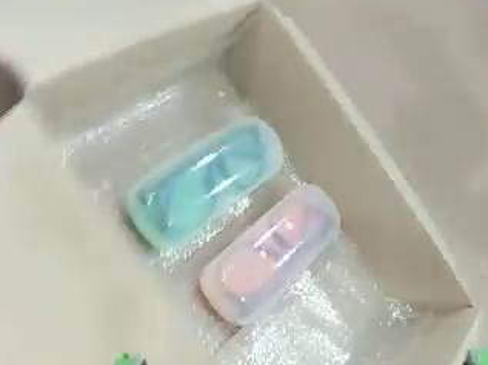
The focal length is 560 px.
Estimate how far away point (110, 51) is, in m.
0.383
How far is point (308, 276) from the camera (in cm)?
52.0
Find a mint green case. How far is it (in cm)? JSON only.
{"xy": [203, 184], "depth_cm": 45.8}
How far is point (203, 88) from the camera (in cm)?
53.1
